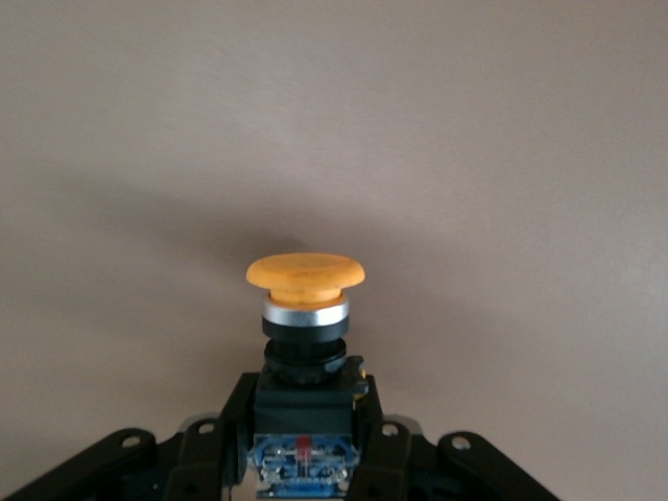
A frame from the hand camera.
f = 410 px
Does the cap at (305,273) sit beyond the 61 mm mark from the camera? Yes.
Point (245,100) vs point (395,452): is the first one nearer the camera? No.
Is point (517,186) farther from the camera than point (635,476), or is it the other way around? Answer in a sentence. That's point (635,476).
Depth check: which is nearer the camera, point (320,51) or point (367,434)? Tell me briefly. Going with point (367,434).
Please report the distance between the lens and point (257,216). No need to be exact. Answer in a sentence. That's 220 mm.
